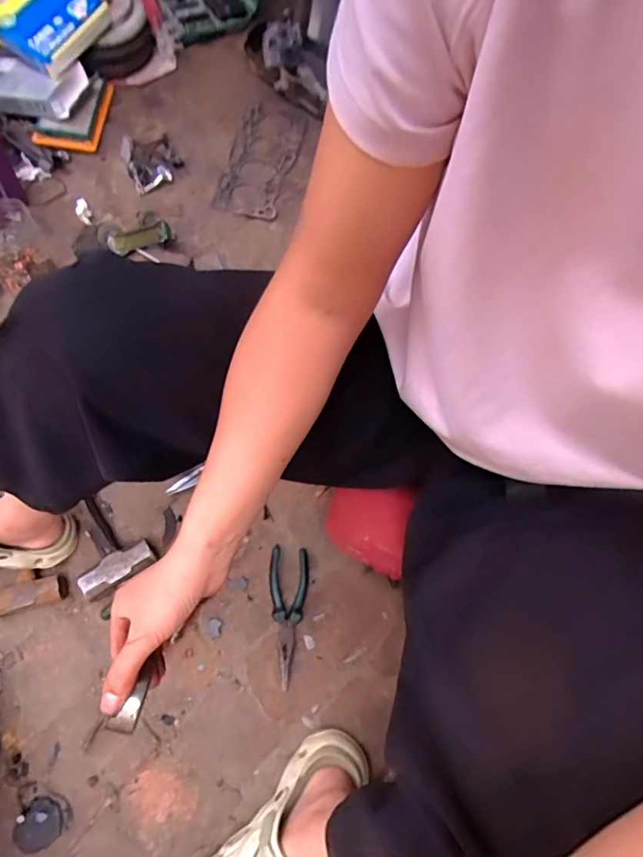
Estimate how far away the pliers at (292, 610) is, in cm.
67.9
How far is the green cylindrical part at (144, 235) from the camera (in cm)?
86.0
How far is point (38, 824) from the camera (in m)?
0.578
